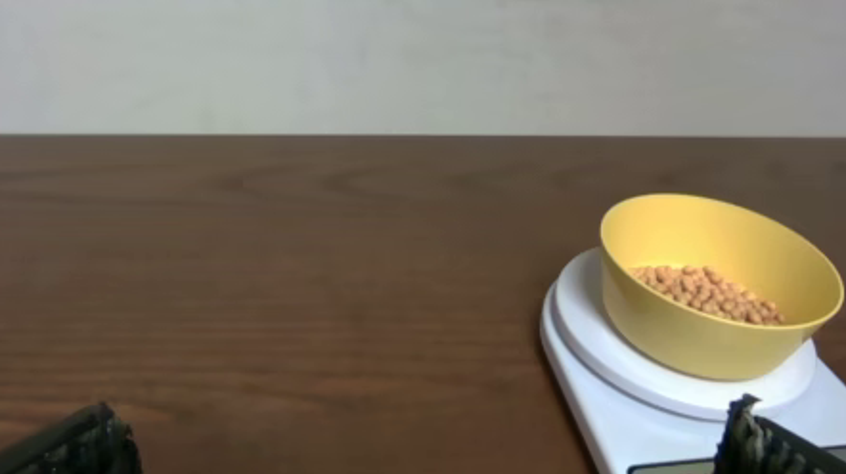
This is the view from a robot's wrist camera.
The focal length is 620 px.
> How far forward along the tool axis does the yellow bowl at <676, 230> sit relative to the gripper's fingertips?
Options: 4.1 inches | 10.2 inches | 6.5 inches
10.2 inches
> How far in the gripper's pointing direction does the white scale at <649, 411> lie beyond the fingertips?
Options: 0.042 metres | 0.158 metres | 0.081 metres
0.158 metres
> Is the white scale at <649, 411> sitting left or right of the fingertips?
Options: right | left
right
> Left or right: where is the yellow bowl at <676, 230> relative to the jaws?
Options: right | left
right
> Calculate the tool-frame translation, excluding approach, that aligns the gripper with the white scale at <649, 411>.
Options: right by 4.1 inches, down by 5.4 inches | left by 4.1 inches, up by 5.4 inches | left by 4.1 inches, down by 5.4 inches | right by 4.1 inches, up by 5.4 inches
right by 4.1 inches, down by 5.4 inches
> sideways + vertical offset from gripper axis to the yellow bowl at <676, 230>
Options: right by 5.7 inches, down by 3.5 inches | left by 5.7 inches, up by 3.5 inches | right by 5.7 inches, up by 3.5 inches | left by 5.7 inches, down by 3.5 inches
right by 5.7 inches, down by 3.5 inches
